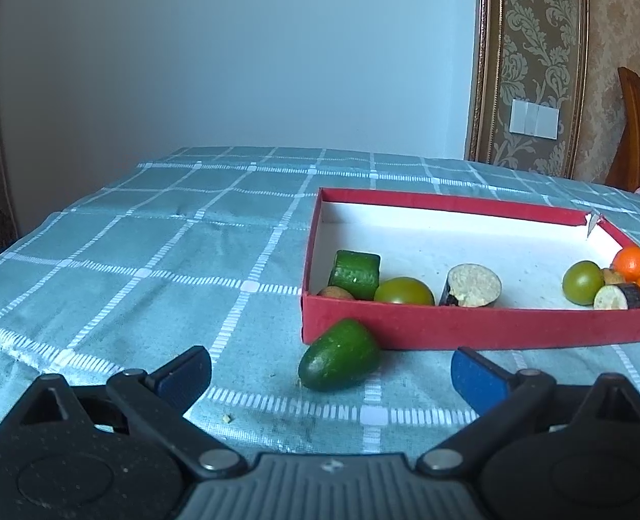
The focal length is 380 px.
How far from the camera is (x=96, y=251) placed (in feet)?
1.003

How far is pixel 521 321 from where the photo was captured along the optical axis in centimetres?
19.2

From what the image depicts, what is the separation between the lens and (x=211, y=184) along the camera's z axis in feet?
1.572

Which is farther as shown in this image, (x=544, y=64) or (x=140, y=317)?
(x=544, y=64)

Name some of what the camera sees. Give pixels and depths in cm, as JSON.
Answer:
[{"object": "red box", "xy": [491, 330], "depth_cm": 19.7}, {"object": "avocado", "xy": [339, 354], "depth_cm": 17.5}, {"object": "table", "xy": [138, 261], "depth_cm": 29.3}]

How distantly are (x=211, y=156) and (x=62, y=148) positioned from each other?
0.490 meters

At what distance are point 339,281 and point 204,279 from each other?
0.349ft

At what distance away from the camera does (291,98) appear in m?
0.826

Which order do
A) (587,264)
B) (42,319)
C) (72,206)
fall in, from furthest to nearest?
(72,206) → (587,264) → (42,319)

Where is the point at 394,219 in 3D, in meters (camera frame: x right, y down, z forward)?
(0.071, -0.039, 0.360)

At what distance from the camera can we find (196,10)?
70.2cm

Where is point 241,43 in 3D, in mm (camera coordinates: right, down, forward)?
(-182, -490, 754)

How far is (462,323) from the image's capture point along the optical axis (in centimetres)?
19.4

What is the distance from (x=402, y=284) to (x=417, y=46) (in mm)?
805

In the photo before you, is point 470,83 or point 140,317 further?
point 470,83

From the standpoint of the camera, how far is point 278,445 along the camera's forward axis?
0.499ft

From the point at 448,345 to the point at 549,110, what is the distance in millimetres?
954

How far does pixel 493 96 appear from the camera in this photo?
804 mm
